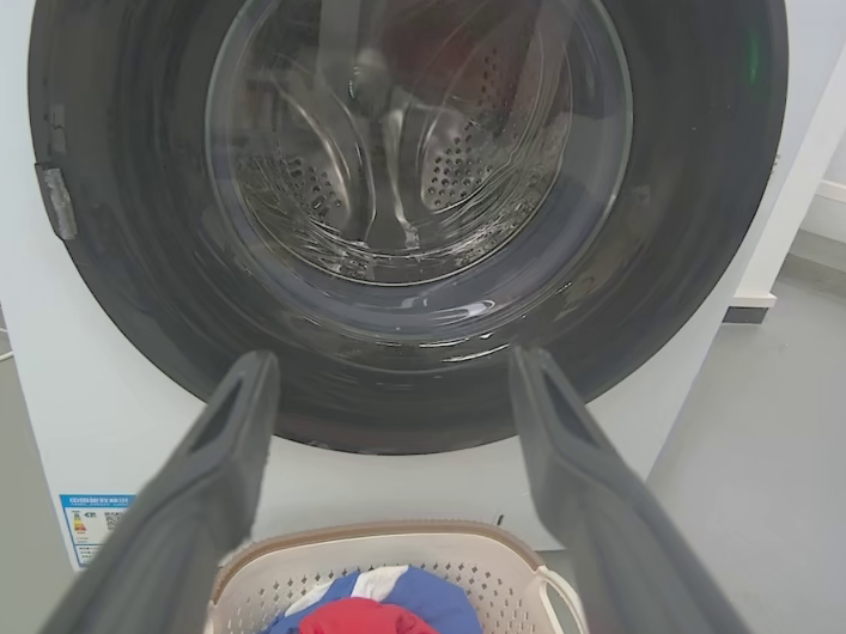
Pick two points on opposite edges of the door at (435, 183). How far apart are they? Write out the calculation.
True size ≈ 48.7 cm
Endpoints: (40, 183), (765, 183)
Size in the image = 765 − 40 = 725 px
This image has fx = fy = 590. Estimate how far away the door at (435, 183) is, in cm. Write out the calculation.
Depth = focal length × true size ÷ size in the image = 590 × 48.7 ÷ 725 = 39.6 cm
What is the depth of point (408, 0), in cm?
39.0
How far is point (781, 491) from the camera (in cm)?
88.9
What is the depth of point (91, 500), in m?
0.55
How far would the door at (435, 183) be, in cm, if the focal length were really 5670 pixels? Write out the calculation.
Depth = focal length × true size ÷ size in the image = 5670 × 48.7 ÷ 725 = 380.9 cm
